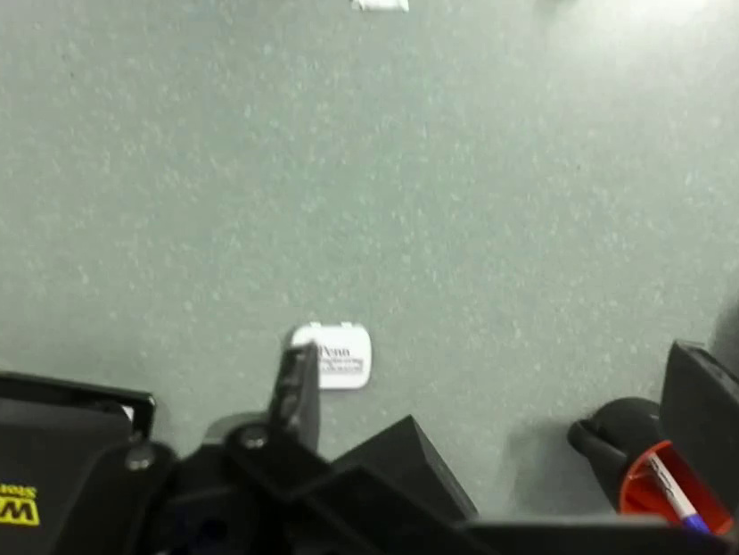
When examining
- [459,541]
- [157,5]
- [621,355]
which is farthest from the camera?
[621,355]

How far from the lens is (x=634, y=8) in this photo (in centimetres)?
46.2

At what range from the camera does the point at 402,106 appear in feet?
1.526

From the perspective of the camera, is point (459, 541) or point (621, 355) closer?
point (459, 541)

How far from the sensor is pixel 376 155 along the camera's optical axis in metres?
0.471

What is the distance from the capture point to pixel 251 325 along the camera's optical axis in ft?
1.618

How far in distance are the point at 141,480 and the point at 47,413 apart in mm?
387

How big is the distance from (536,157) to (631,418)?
0.680 feet

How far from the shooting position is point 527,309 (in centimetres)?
50.6

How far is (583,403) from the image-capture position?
1.728ft

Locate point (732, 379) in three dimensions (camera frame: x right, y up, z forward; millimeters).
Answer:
(75, -21, 135)

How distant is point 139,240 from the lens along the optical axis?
1.552 feet

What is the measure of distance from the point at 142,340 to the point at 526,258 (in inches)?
11.67

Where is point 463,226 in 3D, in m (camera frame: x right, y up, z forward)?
(0.069, 0.038, 0.487)

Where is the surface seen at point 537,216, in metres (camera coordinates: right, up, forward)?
(0.125, 0.045, 0.490)

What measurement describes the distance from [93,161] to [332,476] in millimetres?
424

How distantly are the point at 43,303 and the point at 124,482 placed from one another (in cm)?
42.9

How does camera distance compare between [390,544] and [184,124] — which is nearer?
[390,544]

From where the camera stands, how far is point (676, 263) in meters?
0.506

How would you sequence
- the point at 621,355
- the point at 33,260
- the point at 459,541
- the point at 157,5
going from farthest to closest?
the point at 621,355
the point at 33,260
the point at 157,5
the point at 459,541

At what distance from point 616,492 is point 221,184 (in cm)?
35.4

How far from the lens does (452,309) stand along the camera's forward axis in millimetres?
501

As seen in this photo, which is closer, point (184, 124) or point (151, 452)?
point (151, 452)
